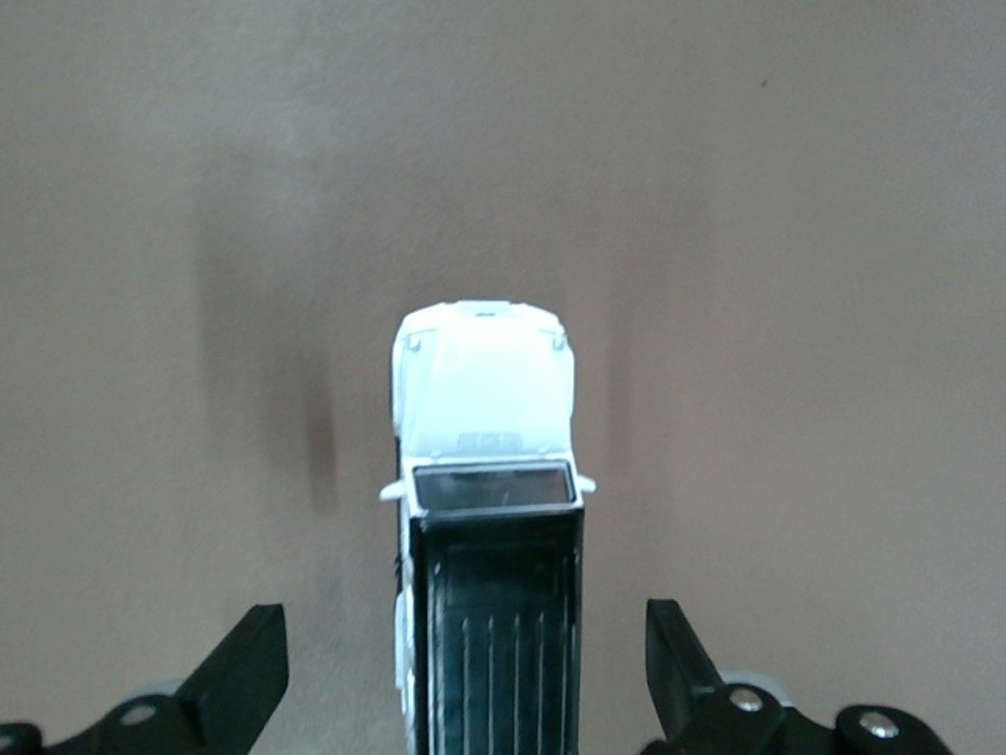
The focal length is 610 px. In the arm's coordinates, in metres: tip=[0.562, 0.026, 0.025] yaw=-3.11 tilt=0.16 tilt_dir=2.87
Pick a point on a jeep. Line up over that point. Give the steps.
Jeep: at (483, 519)
Where the gripper would land: (469, 614)
Gap right in the picture ≈ 0.002 m
Gap up in the picture ≈ 0.032 m
Picture right, in the arm's axes = (cos(yaw), sin(yaw)) = (cos(-3.11), sin(-3.11)) = (-1.000, -0.032)
Picture up, in the arm's axes = (-sin(yaw), cos(yaw)) = (0.032, -1.000)
Move = gap right * picture right + gap up * picture up = 0.002 * (-1.000, -0.032) + 0.032 * (0.032, -1.000) = (-0.001, -0.032) m
Goal = tip + move = (0.562, 0.026) + (-0.001, -0.032) = (0.561, -0.006) m
Length of the move = sqrt((-0.001)^2 + (-0.032)^2) = 0.032 m
Lined up before the move (within 0.02 m)? 0.032 >= 0.02, so no
